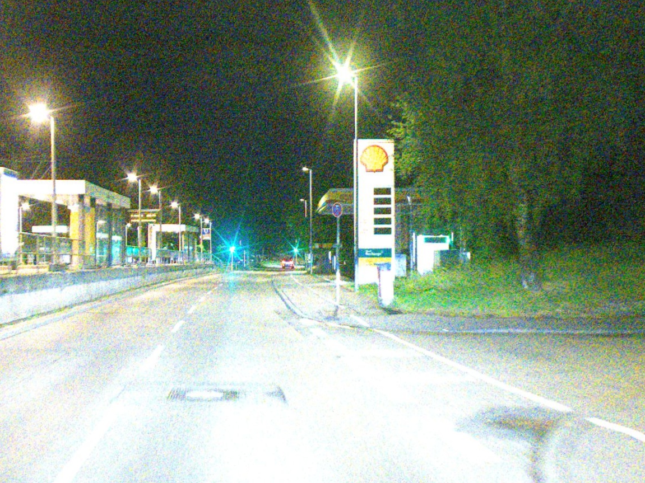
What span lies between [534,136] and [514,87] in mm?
2079

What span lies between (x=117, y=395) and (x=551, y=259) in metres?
18.7

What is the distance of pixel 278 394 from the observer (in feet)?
32.0

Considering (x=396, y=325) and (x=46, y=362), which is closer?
(x=46, y=362)

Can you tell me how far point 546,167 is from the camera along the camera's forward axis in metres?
23.9

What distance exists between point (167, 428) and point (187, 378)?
10.4 feet

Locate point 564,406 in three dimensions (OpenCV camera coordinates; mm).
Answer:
(2384, 1553, 9155)

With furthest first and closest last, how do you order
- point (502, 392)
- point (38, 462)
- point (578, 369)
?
point (578, 369) → point (502, 392) → point (38, 462)

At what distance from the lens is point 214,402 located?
9293 mm

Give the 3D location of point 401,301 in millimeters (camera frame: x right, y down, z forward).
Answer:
(2123, 1552, 24717)

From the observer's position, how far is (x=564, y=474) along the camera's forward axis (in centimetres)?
619

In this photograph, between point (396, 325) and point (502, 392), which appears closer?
point (502, 392)

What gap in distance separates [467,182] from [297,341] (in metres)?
10.3

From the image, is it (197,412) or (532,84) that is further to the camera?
(532,84)

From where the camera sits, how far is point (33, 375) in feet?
35.8

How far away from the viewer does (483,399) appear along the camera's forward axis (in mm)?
9678

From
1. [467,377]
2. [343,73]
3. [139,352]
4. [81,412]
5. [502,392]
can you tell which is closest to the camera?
[81,412]

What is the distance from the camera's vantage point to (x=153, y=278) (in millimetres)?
46156

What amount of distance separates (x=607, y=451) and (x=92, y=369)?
7157 mm

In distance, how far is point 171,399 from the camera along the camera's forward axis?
9.32m

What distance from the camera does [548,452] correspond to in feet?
22.7

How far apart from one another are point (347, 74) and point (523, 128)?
1386cm

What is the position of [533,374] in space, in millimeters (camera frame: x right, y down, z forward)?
(2698, 1632, 11876)
